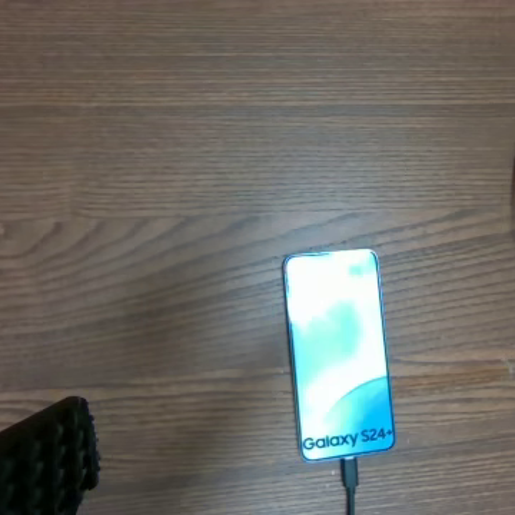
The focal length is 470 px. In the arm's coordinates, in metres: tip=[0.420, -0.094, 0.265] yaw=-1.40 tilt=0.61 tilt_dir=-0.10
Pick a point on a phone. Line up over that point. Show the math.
Phone: pixel (335, 309)
Where the gripper would land: (252, 344)
Error right in the image ≈ 0.064 m
Error up in the image ≈ 0.028 m
Image right, in the arm's axes = (cos(yaw), sin(yaw)) = (cos(-1.40), sin(-1.40)) = (0.170, -0.985)
Image up, in the arm's axes = (-sin(yaw), cos(yaw)) = (0.985, 0.170)
Move = error right × image right + error up × image up = 0.064 × (0.170, -0.985) + 0.028 × (0.985, 0.170) = (0.038, -0.058) m
New position = tip + move = (0.420, -0.094) + (0.038, -0.058) = (0.458, -0.152) m
Length of the move = √(0.038² + (-0.058)²) = 0.069 m
Lined up before moving (within 0.02 m)? 0.069 ≥ 0.02, so no
